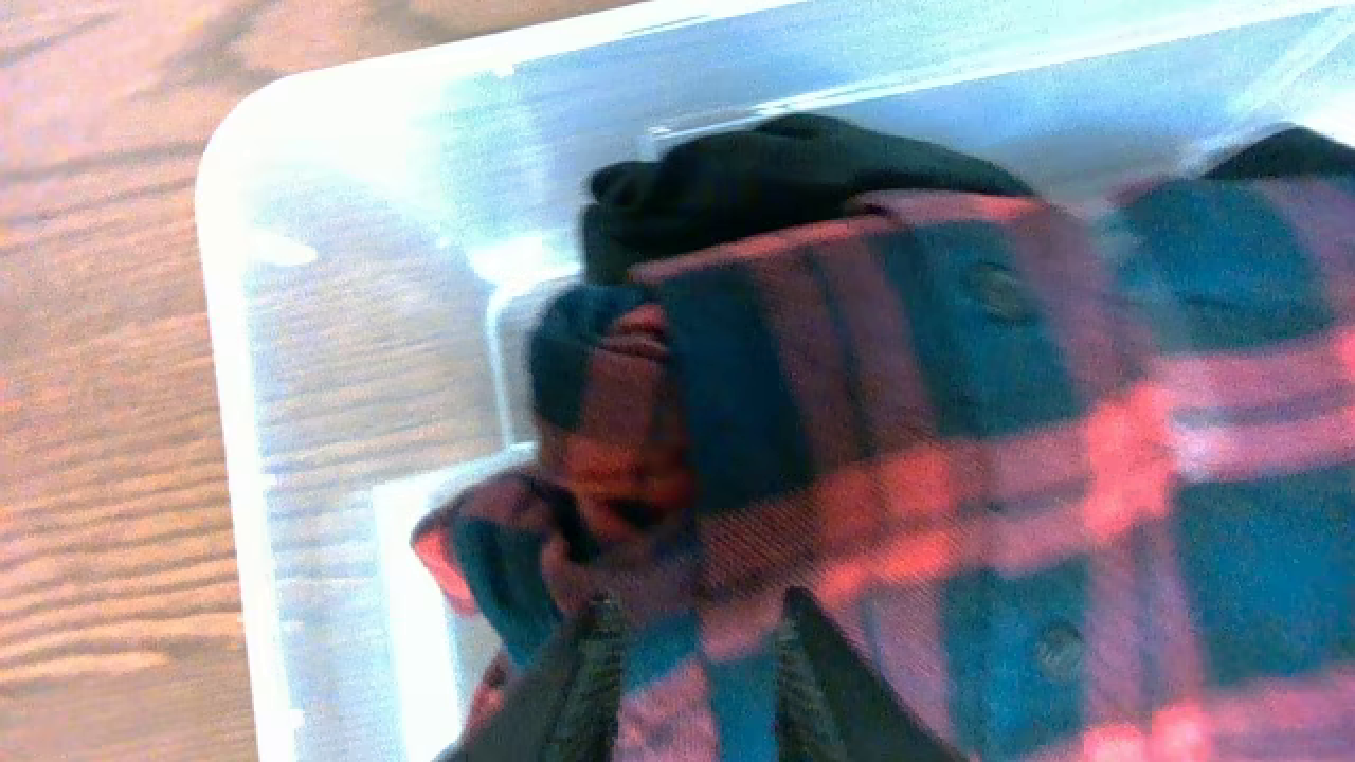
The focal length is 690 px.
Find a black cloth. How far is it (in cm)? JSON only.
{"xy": [769, 178], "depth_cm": 17.3}
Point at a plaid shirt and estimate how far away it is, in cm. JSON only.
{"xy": [1008, 403], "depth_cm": 13.7}
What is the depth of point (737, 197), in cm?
17.7
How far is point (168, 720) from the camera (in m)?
0.279
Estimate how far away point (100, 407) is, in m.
0.292
